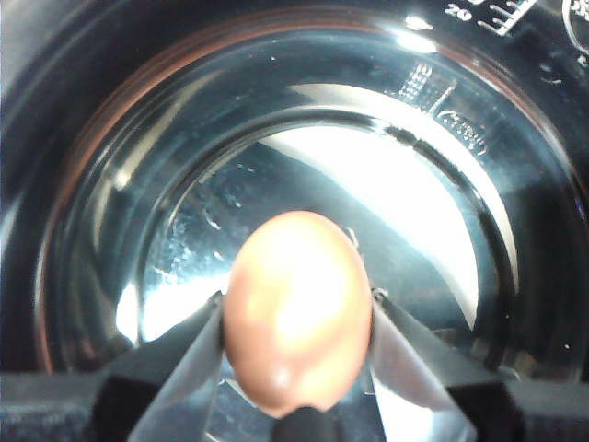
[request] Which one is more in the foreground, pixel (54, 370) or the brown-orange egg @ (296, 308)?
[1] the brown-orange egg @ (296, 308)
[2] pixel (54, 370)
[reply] [1] the brown-orange egg @ (296, 308)
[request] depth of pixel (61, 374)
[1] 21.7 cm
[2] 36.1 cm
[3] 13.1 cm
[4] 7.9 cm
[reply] [3] 13.1 cm
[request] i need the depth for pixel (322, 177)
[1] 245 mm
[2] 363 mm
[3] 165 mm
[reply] [3] 165 mm
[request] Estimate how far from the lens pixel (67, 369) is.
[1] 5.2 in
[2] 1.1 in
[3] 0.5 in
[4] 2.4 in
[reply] [1] 5.2 in
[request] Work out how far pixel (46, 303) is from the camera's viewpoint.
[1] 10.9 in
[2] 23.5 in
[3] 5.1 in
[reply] [3] 5.1 in
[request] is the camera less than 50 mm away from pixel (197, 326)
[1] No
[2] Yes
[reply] [1] No
